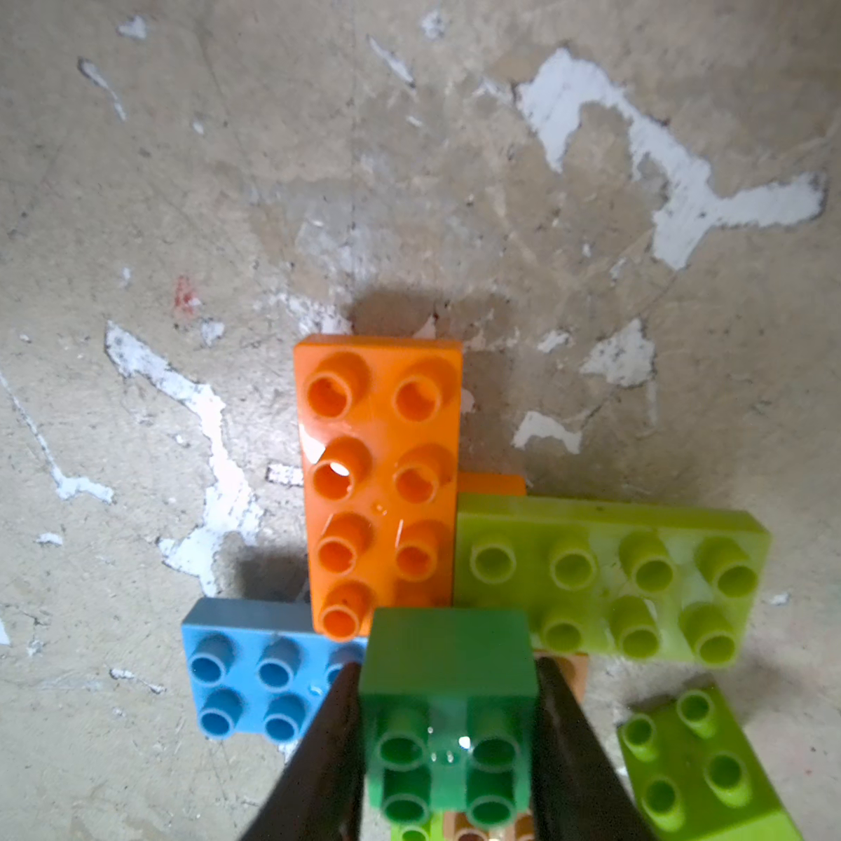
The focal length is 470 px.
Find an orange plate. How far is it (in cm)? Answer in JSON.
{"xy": [380, 479], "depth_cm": 9.4}
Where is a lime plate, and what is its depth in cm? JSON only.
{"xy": [610, 574], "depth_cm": 10.0}
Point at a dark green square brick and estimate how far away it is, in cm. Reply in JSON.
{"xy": [448, 699], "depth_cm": 8.2}
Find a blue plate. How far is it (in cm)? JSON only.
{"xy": [251, 677], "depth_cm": 11.5}
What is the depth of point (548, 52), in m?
0.087
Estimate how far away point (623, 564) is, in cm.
9.7
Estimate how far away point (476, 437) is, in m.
0.113
